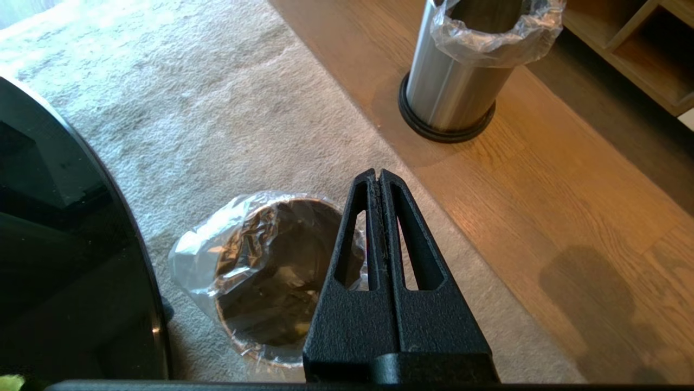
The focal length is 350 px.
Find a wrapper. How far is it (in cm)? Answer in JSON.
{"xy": [249, 261], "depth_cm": 42.3}
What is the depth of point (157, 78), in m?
0.91
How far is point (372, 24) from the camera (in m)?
0.97
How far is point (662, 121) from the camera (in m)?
0.86
